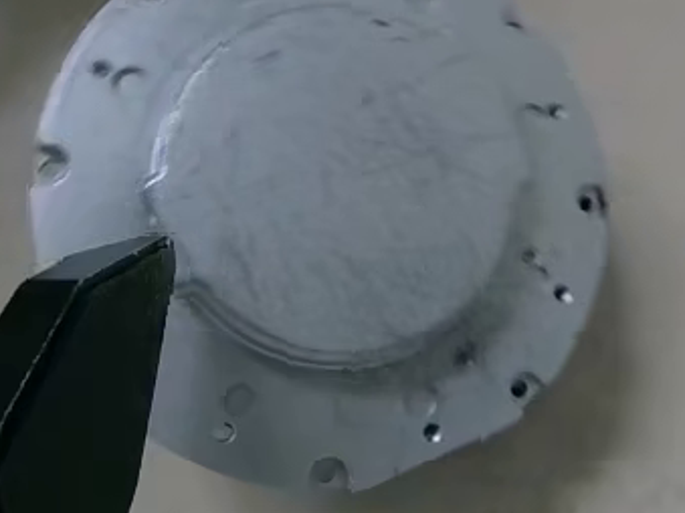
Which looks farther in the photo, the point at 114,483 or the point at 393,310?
the point at 393,310

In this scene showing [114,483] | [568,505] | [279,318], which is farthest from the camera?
[568,505]

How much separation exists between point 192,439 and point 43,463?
0.052 metres

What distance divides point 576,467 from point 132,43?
11.3 cm

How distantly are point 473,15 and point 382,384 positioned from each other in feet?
0.206

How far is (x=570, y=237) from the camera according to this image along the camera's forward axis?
13.0 cm

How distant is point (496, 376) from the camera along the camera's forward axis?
126mm

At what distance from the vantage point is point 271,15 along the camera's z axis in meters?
0.116

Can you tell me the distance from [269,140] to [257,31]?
0.053 ft

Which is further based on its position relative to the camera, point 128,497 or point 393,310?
point 393,310

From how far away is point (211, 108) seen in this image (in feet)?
0.379

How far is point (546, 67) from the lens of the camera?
13.3 centimetres

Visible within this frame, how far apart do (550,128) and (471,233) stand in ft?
0.084

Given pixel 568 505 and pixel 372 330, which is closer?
pixel 372 330

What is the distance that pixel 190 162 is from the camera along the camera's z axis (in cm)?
11.7

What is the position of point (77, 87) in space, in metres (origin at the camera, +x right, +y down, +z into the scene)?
(-0.041, -0.026, 0.120)

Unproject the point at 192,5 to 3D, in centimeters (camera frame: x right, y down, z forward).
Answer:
(-2.3, -3.8, 11.7)

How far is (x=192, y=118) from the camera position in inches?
4.59

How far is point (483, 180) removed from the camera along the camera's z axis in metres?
0.121

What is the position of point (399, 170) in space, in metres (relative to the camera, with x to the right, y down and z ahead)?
(0.009, -0.013, 0.120)

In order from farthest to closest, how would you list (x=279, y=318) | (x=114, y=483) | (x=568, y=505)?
(x=568, y=505) → (x=279, y=318) → (x=114, y=483)

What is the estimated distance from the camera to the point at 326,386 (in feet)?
0.391
